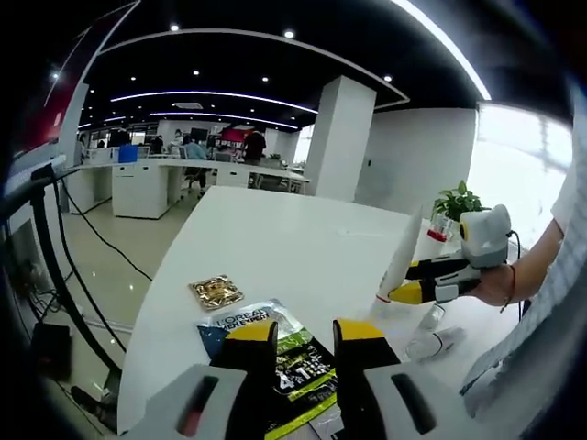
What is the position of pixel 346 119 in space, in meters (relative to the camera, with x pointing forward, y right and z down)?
(2.604, 0.691, -1.743)

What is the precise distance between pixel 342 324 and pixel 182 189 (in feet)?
13.029

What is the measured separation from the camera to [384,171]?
3.177 m

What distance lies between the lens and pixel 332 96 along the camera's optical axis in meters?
2.574

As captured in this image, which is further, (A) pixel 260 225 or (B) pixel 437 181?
(B) pixel 437 181

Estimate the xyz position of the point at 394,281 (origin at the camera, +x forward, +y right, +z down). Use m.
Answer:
(0.240, 0.129, 0.070)

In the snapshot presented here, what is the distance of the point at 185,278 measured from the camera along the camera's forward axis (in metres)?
0.247

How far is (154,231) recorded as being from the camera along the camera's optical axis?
1673 mm

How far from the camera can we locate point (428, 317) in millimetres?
235

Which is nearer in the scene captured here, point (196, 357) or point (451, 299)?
point (196, 357)

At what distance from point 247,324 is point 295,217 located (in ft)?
1.566

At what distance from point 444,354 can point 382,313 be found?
126 mm

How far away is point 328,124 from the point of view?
2655 millimetres

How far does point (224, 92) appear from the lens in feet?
11.516

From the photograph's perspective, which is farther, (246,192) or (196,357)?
(246,192)

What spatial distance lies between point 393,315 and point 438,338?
3.56 inches

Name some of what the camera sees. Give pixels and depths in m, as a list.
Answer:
- white table [275, 247]: 0.408 m
- potted plant [459, 202]: 0.867 m
- small gold sachet [216, 291]: 0.241 m

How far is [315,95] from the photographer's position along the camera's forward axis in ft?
11.654
